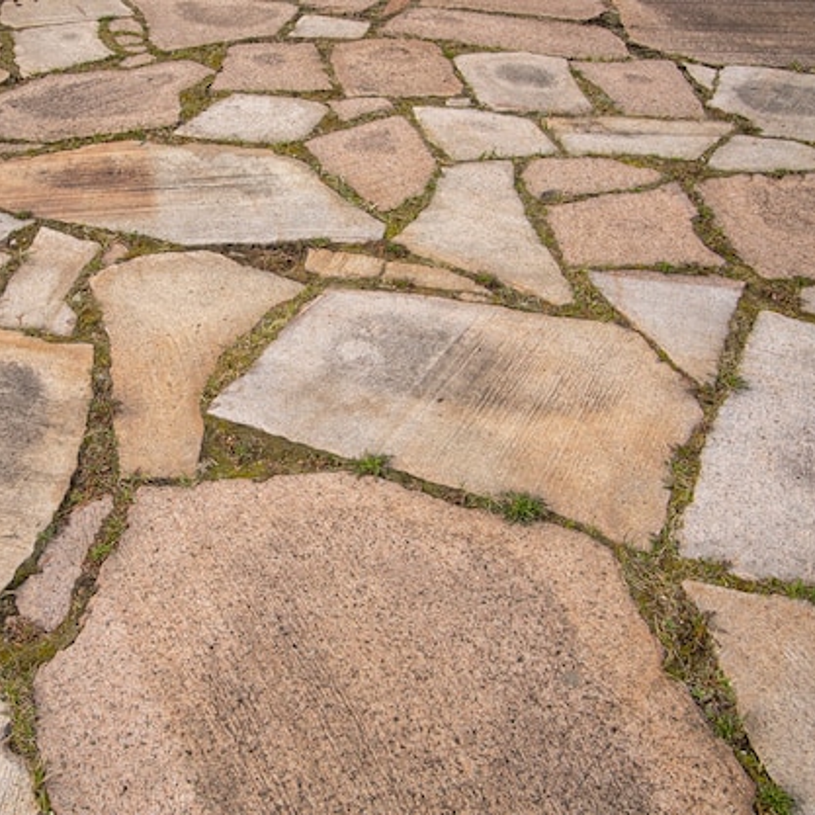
| the smooth worn paving stone at 479,401 depth from viewpoint (metres) | 1.7 |
